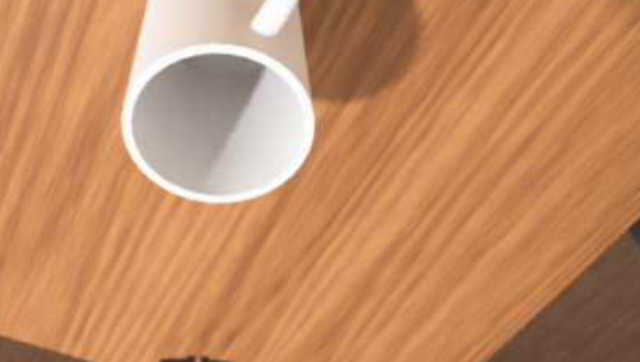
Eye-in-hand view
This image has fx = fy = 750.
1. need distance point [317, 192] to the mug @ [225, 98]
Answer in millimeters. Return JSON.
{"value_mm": 97}
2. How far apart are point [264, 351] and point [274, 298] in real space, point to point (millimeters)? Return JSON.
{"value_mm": 53}
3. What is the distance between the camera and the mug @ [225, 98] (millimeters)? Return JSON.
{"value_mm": 347}
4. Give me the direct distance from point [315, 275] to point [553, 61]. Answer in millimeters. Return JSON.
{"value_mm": 184}
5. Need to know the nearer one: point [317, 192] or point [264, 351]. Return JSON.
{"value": "point [317, 192]"}
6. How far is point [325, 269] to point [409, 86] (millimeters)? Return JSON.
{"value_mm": 135}
